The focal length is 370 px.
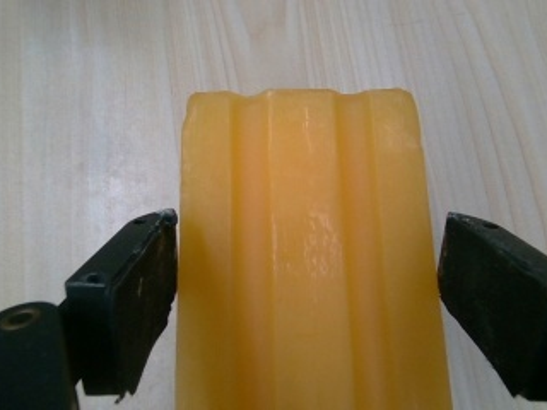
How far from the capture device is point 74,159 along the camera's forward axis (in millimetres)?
198

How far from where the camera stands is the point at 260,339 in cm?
9.7

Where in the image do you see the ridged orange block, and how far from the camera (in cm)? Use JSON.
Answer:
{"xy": [311, 257], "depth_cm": 10.1}

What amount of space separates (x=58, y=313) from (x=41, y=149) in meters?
0.170

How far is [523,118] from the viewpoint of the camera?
204mm

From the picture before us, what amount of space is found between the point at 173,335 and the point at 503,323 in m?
0.148

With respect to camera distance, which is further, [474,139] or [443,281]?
[474,139]

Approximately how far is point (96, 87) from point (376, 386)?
0.666 ft

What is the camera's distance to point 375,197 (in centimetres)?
10.6

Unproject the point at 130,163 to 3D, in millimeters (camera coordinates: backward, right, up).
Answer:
(-198, -76, 22)

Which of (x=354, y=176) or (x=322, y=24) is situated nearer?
(x=354, y=176)

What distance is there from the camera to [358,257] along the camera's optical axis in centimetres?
10.3

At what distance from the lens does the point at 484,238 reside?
0.080 m

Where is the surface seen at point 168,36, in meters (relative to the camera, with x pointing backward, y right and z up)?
(-0.215, -0.061, 0.098)

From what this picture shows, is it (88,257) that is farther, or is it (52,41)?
(52,41)

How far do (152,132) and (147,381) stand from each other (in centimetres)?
12.7

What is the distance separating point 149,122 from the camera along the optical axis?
203 mm

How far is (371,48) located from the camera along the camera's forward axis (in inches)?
8.38
